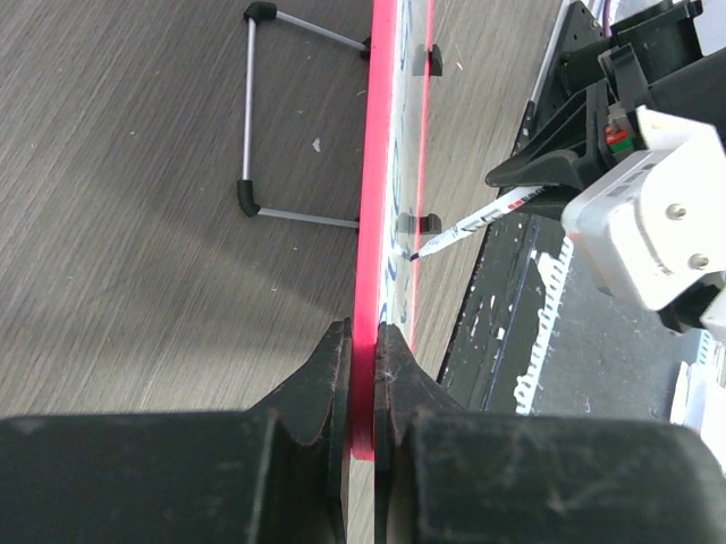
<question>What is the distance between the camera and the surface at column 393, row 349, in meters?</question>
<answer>0.116 meters</answer>
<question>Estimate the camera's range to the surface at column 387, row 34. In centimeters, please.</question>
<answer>12.6 centimeters</answer>
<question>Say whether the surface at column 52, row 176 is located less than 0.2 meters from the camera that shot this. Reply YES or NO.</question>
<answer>NO</answer>
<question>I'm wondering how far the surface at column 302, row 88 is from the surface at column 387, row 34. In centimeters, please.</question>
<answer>26.5 centimeters</answer>
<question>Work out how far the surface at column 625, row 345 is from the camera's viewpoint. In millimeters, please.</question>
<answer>605 millimeters</answer>
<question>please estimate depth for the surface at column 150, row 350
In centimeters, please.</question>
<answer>30.7 centimeters</answer>
